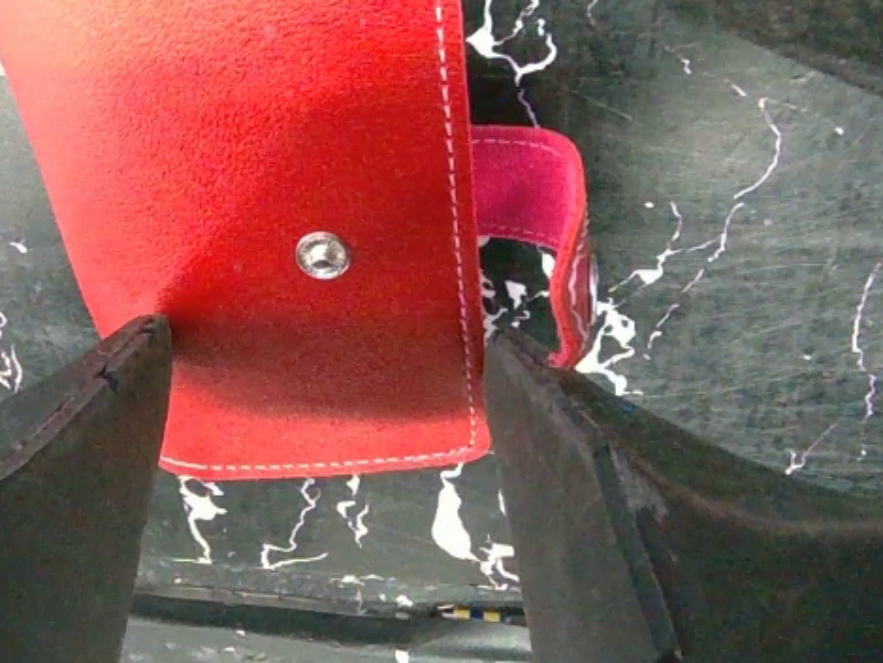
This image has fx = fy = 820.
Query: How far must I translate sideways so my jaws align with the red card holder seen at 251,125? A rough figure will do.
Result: Left: 1 centimetre.
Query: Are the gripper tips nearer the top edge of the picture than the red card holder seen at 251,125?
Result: No.
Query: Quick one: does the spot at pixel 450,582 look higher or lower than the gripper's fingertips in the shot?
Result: In the shot, the spot at pixel 450,582 appears lower than the gripper's fingertips.
